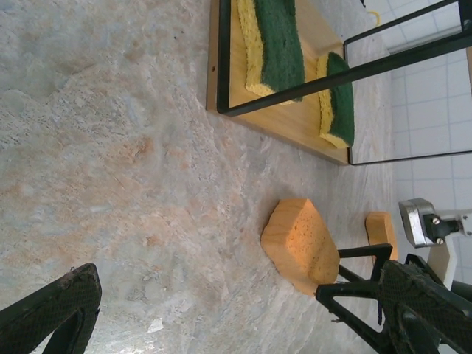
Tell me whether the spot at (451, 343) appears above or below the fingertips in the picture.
Below
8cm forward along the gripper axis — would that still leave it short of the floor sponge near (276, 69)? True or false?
True
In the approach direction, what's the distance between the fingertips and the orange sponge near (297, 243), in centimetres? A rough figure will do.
14cm
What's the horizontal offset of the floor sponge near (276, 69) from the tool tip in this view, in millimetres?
Right: 34mm
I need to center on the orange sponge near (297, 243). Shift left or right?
Right
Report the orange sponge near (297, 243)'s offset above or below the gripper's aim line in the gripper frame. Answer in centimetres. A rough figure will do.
Down: 11cm
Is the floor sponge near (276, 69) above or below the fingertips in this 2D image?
Above
